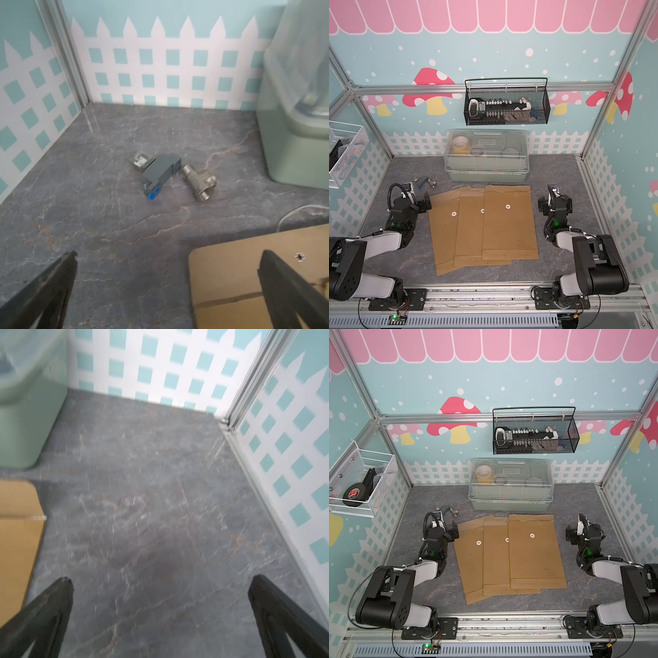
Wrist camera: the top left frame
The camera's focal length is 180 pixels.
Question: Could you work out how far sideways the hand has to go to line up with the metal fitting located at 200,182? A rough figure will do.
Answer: 0.05 m to the right

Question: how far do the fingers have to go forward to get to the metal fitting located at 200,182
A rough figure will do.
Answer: 0.15 m

